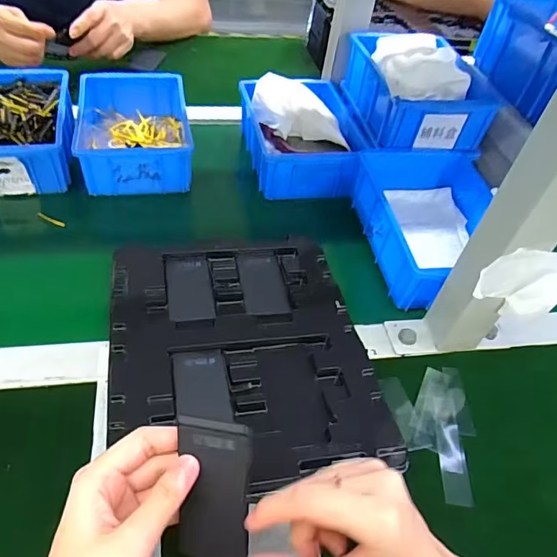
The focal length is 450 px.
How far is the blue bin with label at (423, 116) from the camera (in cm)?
59.3
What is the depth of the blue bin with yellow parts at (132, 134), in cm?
59.3
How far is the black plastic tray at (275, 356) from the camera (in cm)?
40.9
